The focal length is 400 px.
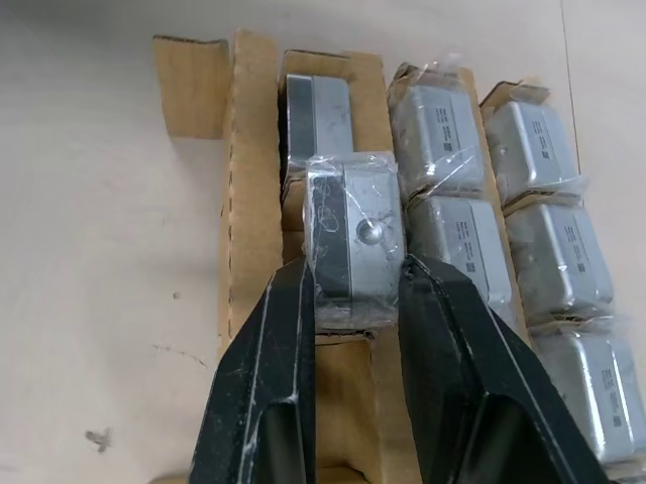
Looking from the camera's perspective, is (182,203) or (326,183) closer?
(326,183)

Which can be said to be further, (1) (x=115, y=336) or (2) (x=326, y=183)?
(1) (x=115, y=336)

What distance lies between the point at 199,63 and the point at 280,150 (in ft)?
0.131

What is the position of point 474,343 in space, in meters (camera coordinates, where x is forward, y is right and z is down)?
(0.063, 0.025, 0.016)

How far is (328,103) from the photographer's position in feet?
0.450

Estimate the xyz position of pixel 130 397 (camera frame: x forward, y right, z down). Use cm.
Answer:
(13.8, -6.5, 5.4)

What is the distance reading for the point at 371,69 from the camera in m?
0.151

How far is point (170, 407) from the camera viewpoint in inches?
5.50

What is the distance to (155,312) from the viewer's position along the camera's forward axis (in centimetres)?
14.9

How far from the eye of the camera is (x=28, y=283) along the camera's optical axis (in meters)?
0.141

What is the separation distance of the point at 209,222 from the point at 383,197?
0.090 m

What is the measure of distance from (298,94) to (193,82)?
0.040 m

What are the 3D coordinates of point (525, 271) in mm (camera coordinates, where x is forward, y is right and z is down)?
(145, 76, 11)

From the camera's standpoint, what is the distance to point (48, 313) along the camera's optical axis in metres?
0.140

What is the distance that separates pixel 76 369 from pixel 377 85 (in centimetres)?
14.9

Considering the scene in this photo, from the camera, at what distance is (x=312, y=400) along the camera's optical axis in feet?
0.212

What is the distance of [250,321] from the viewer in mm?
70

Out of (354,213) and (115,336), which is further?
(115,336)

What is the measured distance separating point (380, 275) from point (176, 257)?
0.312 ft

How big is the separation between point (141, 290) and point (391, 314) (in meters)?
0.101

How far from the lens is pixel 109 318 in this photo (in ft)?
0.473
